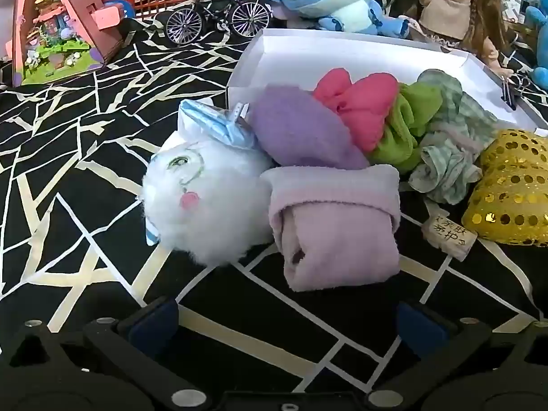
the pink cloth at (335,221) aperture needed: 2.3 inches
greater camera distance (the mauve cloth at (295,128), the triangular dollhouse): the triangular dollhouse
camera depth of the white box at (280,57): 15.7 inches
